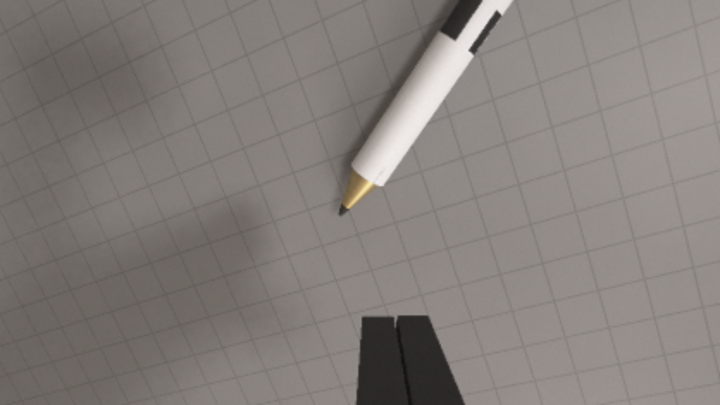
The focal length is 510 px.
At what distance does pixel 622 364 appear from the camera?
19.8 cm

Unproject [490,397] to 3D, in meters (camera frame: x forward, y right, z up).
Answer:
(0.211, 0.054, -0.081)

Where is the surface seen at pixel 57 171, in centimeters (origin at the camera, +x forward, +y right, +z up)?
(22.4, -13.4, 1.3)

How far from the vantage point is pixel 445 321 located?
0.678ft

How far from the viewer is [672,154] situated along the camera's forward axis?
0.586ft

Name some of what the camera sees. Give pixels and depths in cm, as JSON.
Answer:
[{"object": "marker", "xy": [448, 56], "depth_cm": 17.1}]

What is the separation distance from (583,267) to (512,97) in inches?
2.68

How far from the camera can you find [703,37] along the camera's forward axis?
0.557ft

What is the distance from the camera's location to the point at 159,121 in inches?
8.27

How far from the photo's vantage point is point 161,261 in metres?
0.23

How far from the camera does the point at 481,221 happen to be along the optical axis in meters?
0.20

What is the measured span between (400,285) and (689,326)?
10.6 centimetres

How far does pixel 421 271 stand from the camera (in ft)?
0.67

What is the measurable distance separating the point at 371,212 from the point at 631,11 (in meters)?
0.11

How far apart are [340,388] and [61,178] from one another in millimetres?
155
